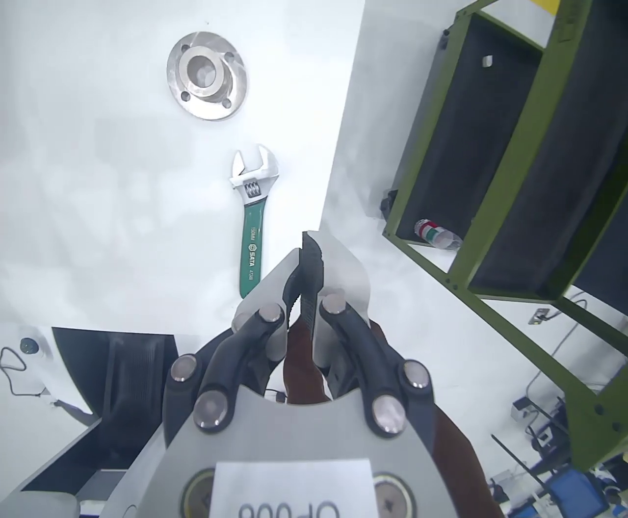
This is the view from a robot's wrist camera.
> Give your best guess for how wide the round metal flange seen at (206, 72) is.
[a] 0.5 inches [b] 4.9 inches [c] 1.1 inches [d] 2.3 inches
d
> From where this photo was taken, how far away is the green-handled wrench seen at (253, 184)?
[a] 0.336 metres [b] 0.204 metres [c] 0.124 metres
b
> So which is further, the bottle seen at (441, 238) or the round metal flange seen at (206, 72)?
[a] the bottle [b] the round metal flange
a
